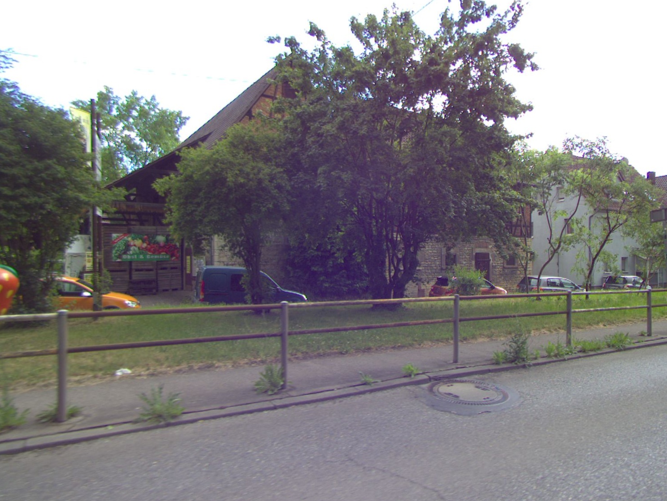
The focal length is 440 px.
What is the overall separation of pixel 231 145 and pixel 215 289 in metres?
6.25

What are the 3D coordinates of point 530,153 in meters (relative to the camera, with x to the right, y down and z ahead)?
(6.05, -2.85, 13.24)

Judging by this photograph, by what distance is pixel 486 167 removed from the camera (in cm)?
1365

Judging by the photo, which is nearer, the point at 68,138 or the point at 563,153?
the point at 68,138

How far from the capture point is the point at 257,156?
9879 millimetres

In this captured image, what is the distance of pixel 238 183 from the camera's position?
9.39 metres

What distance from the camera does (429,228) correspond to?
1142 centimetres

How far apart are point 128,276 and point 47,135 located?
15.6 metres

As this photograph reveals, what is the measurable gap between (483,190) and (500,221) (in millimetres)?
1355

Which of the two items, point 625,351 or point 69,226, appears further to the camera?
point 69,226

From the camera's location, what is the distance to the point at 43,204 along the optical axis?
25.4 ft

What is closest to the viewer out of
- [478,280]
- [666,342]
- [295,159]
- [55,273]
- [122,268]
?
[666,342]

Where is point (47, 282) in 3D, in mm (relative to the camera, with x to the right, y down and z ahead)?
(-5573, 593, 8957)

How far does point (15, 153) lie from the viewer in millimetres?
7793

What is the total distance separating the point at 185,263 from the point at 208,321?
50.1 feet

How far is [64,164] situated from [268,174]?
3742 mm

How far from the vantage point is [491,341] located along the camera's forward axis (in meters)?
7.45

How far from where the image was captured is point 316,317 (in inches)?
361

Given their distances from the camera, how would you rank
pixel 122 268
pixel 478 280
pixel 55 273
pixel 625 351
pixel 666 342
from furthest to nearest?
pixel 122 268 > pixel 478 280 > pixel 55 273 > pixel 666 342 > pixel 625 351

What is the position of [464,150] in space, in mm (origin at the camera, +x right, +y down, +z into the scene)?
(2709, -1979, 8958)

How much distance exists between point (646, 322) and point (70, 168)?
11308mm

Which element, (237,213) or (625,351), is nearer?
(625,351)

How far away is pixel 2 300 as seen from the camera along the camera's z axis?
6.47 metres
